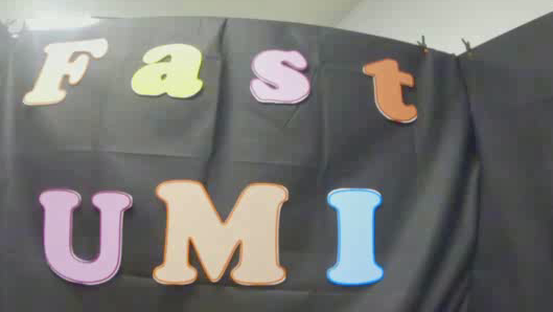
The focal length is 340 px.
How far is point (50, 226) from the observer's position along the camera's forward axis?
0.88 meters

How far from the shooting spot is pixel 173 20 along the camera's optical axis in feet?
3.96

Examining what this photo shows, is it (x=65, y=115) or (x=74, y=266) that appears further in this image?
(x=65, y=115)

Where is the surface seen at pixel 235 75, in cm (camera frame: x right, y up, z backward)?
(-12.7, 31.0, -111.8)

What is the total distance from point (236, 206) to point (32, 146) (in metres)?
0.75

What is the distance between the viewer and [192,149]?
1.00 metres

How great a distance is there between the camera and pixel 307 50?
3.893 feet

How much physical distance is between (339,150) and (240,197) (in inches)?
13.42

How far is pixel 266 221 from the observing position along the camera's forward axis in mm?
949

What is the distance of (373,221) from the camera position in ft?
3.18

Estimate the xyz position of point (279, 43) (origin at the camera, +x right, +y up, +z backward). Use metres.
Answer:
(0.023, 0.467, -1.183)

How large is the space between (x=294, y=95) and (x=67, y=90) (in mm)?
798

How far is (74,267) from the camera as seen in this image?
843 millimetres

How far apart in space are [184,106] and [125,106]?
0.656 ft

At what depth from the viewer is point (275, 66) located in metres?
1.13

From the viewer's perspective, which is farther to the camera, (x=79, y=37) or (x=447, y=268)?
(x=79, y=37)

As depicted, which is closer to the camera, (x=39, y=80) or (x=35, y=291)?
(x=35, y=291)

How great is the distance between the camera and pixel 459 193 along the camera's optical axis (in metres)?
1.01

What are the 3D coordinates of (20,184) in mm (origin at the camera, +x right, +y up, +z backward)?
(-844, -71, -911)

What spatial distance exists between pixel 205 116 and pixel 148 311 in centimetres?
69.3

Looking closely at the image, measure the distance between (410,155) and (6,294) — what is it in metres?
1.42
